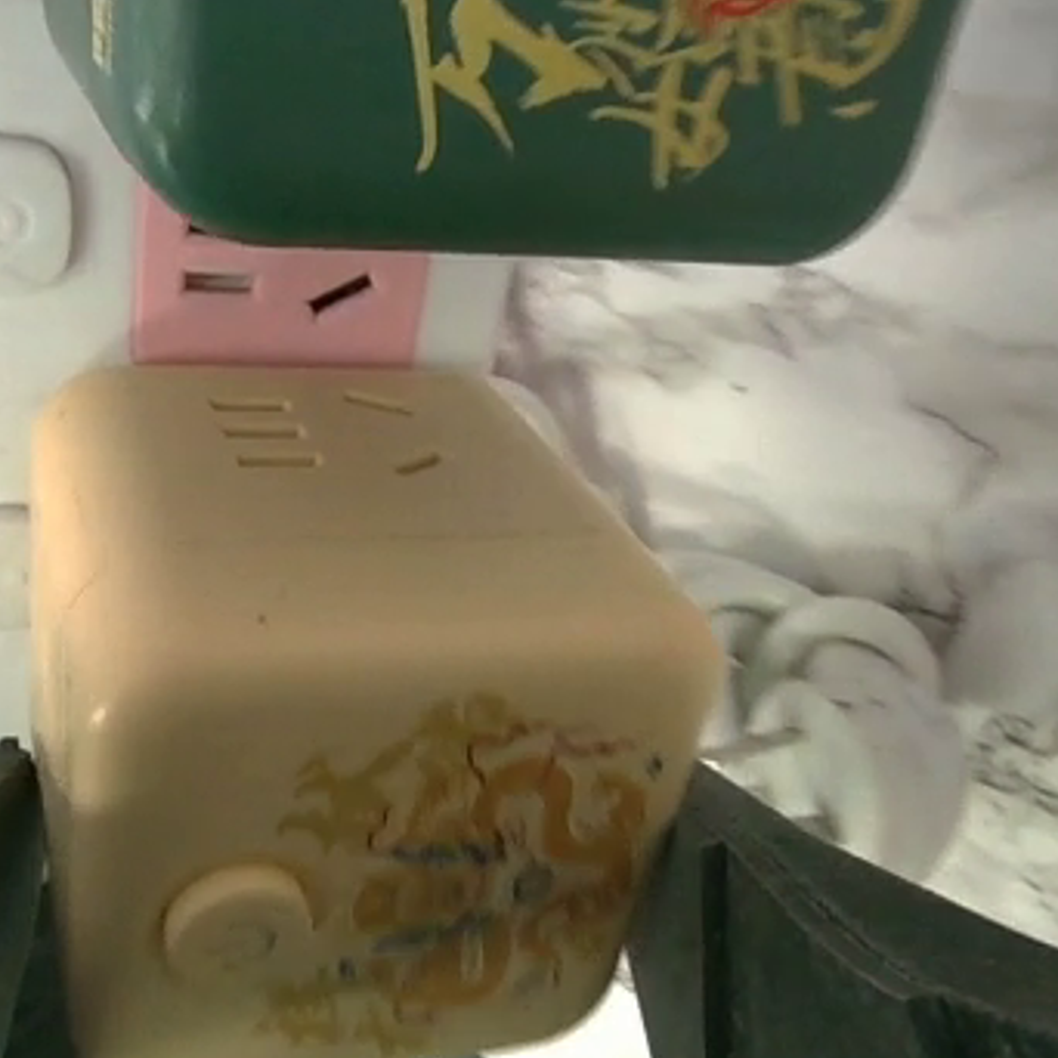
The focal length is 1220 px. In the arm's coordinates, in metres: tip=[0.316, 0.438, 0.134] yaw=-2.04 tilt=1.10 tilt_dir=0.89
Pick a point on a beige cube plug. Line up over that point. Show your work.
Beige cube plug: pixel (375, 694)
Where the gripper would land: (978, 519)
Gap right in the picture ≈ 0.030 m (measured in the arm's xy plane; from this camera angle, the point appears left of the landing spot)
Gap up in the picture ≈ 0.042 m (measured in the arm's xy plane; from this camera angle, the point appears below the landing spot)
Picture right, in the arm's axes = (cos(yaw), sin(yaw)) = (cos(-2.04), sin(-2.04)) = (-0.452, -0.892)
Picture up, in the arm's axes = (-sin(yaw), cos(yaw)) = (0.892, -0.452)
Move = gap right × picture right + gap up × picture up = 0.030 × (-0.452, -0.892) + 0.042 × (0.892, -0.452) = (0.024, -0.046) m
Target = tip + move = (0.316, 0.438) + (0.024, -0.046) = (0.340, 0.392) m
Length of the move = √(0.024² + (-0.046)²) = 0.052 m
Lined up already (within 0.02 m)? 0.052 ≥ 0.02, so no
